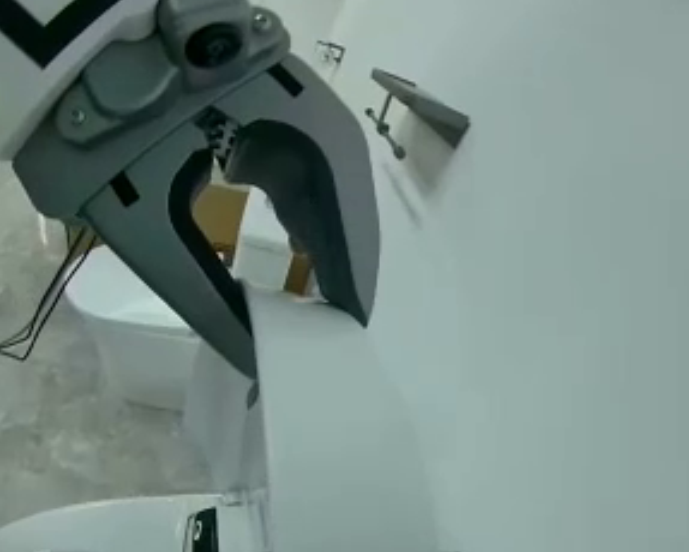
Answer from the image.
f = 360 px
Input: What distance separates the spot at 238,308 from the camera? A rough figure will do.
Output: 5 in
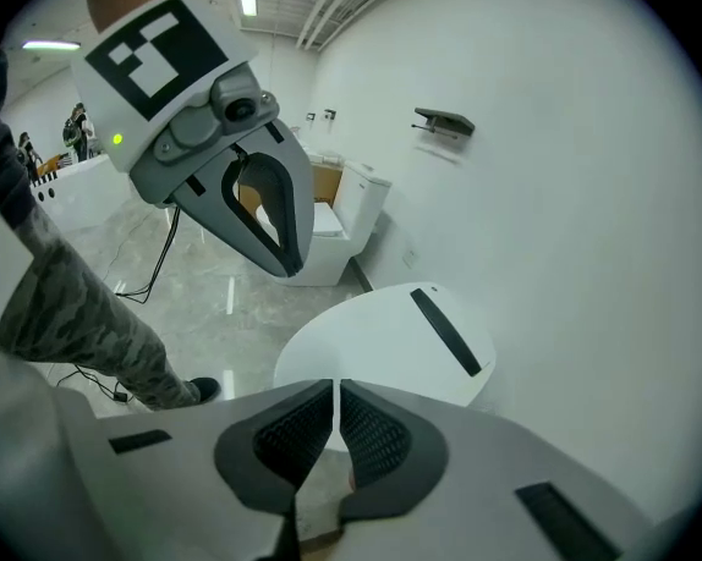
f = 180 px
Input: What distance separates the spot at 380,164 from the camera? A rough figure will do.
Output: 44 in
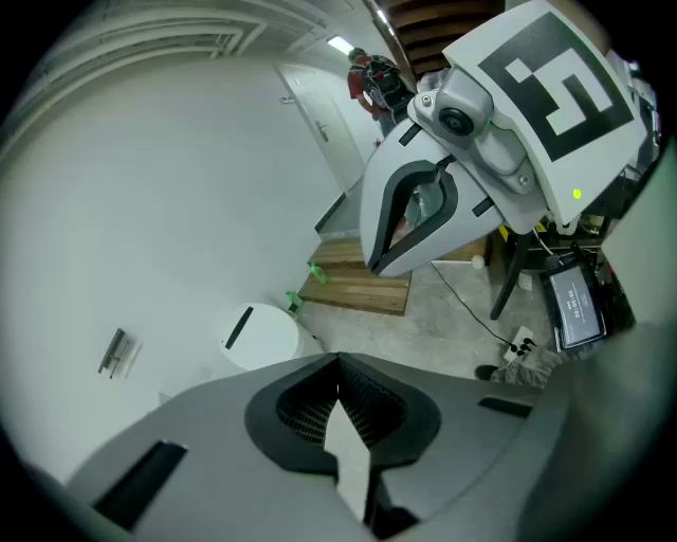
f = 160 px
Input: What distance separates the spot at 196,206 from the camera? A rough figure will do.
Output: 33 in
